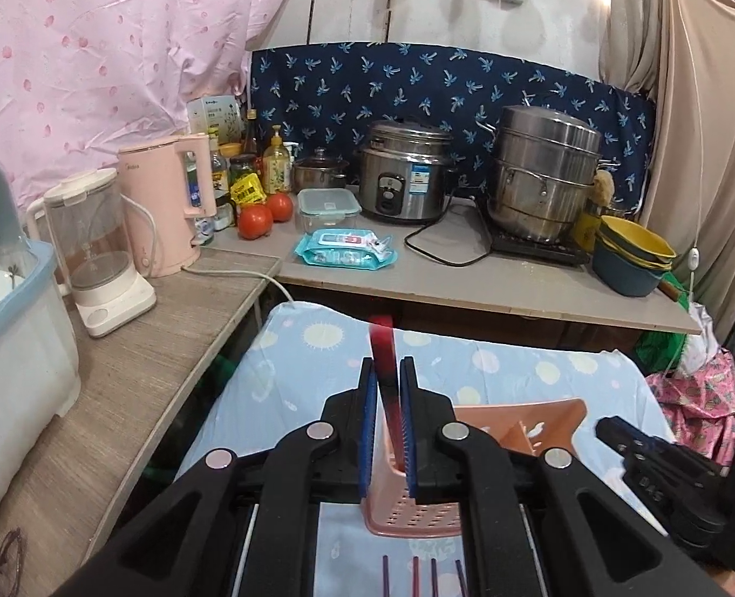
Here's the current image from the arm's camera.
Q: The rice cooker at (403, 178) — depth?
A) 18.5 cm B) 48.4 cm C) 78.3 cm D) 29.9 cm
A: C
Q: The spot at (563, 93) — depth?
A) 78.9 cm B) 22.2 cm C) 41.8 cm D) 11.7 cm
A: A
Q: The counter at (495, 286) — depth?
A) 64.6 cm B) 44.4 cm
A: A
